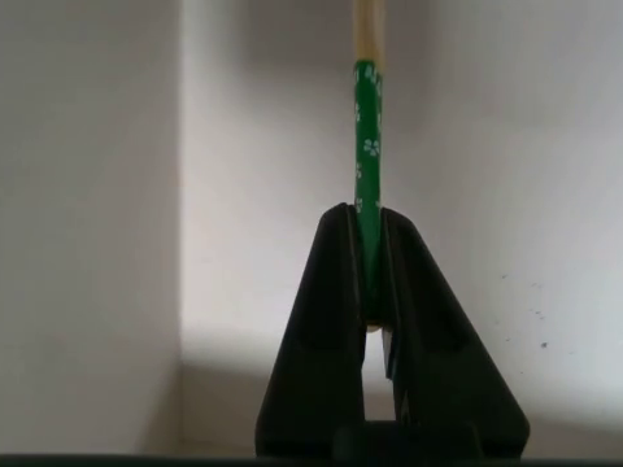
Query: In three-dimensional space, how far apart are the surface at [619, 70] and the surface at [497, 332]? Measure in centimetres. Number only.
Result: 13.8
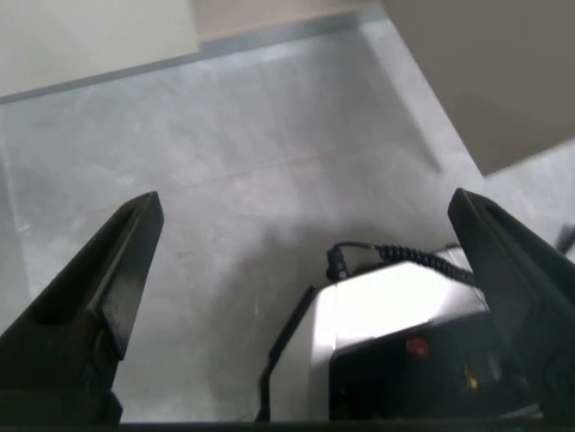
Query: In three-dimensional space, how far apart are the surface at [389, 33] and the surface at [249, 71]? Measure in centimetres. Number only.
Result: 34.4
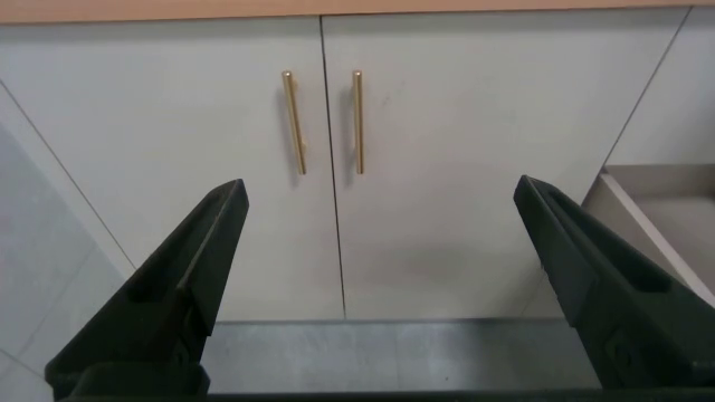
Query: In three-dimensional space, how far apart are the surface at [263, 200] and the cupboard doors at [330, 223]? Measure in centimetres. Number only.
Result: 11.5
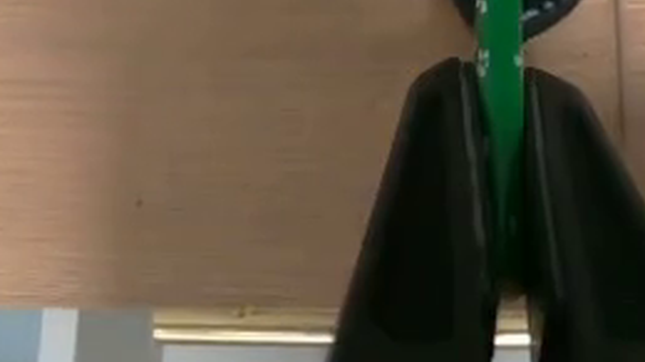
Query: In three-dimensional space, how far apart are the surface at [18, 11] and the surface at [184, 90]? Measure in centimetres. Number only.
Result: 3.6
